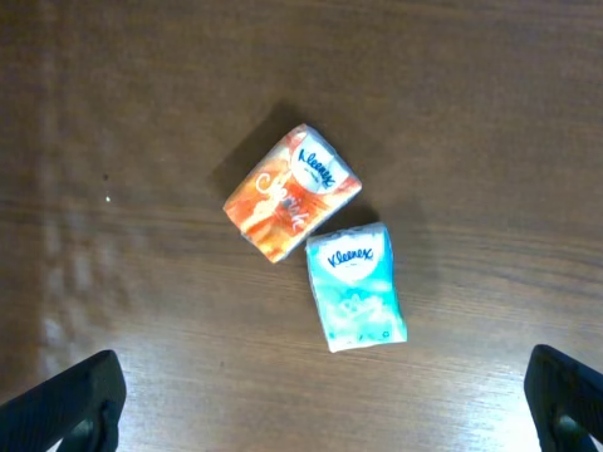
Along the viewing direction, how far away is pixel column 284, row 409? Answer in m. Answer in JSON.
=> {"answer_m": 0.31}
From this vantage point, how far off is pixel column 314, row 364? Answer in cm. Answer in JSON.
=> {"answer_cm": 30}
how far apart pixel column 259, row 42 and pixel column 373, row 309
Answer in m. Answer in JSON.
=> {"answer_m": 0.18}
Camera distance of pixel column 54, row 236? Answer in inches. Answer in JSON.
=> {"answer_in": 12}
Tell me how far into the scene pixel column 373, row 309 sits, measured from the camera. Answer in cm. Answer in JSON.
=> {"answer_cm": 25}
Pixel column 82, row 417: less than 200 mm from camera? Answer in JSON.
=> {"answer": true}
